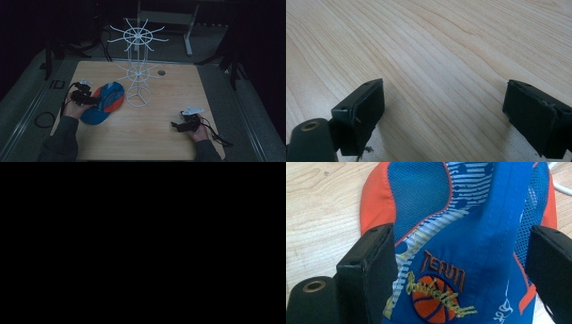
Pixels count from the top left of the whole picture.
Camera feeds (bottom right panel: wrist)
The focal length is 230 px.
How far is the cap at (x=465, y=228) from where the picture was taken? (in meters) 0.121
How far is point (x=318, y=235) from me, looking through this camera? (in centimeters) 21.0
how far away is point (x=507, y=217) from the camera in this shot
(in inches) 4.5
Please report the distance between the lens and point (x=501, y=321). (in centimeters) 14.5
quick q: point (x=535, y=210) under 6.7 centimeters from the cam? nope
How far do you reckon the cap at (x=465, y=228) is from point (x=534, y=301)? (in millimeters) 100
